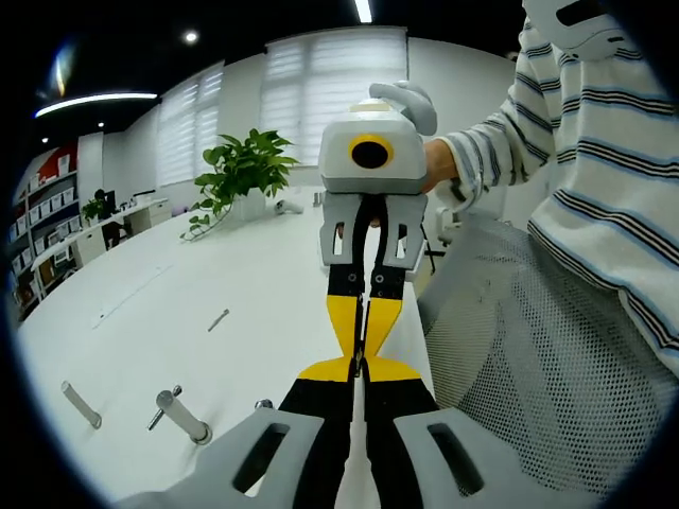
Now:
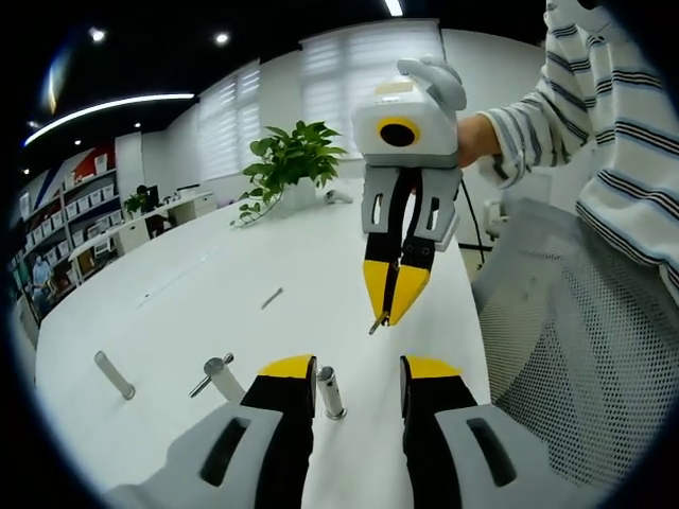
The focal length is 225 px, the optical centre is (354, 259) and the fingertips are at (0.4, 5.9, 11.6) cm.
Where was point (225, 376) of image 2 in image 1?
[177, 409]
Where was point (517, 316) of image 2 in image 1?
[464, 334]
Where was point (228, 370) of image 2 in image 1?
[179, 402]
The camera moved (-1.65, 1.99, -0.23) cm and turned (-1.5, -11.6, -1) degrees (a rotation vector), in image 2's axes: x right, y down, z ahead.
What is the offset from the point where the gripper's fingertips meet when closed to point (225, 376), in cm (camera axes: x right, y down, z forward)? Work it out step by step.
Same point in image 1: (177, 409)
Lens distortion: too large to triangulate
Depth by eye ≈ 13.1 cm
Right of the camera ≈ -9.7 cm
Down from the camera ≈ 8.9 cm
From the fingertips = (right, down, depth) − fingertips = (-9.7, 8.9, 13.1) − (0.4, 5.9, 11.6) = (-10.1, 3.0, 1.5) cm
Would the fingertips close on that exact spot? no
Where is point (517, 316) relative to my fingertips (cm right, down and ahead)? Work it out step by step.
Same point in image 1: (464, 334)
Lens distortion: too large to triangulate
Depth by eye ≈ 21.7 cm
Right of the camera ≈ 19.9 cm
Down from the camera ≈ 7.1 cm
From the fingertips = (right, down, depth) − fingertips = (19.9, 7.1, 21.7) − (0.4, 5.9, 11.6) = (19.5, 1.2, 10.1) cm
Would the fingertips close on that exact spot? no
